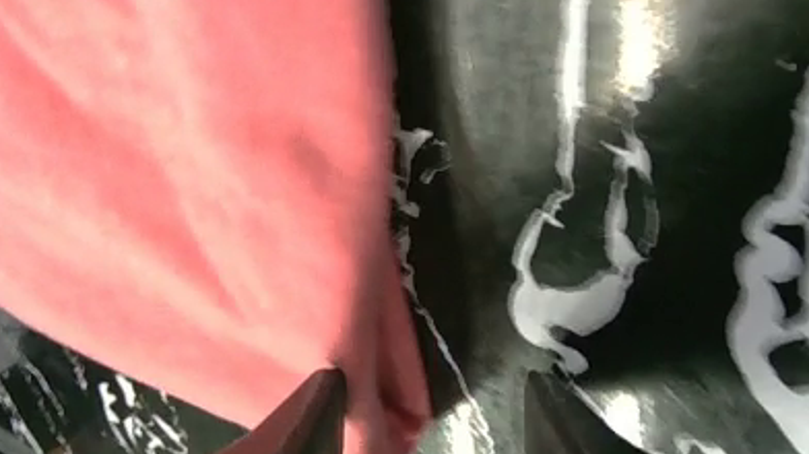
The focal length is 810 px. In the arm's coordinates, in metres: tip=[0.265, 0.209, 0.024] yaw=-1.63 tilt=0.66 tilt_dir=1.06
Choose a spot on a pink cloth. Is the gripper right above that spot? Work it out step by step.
Pink cloth: pixel (87, 1)
Going straight down, the gripper lands at: (476, 346)
Gap right in the image ≈ -0.081 m
Gap up in the image ≈ 0.059 m
Image right, in the arm's axes = (cos(yaw), sin(yaw)) = (cos(-1.63), sin(-1.63)) = (-0.059, -0.998)
Image up, in the arm's axes = (-sin(yaw), cos(yaw)) = (0.998, -0.059)
Move = gap right · image right + gap up · image up = -0.081 · (-0.059, -0.998) + 0.059 · (0.998, -0.059) = (0.064, 0.077) m
Goal = tip + move = (0.265, 0.209) + (0.064, 0.077) = (0.329, 0.286) m
Distance to move = √(0.064² + 0.077²) = 0.100 m
Lined up (within 0.02 m)? 0.100 ≥ 0.02, so no
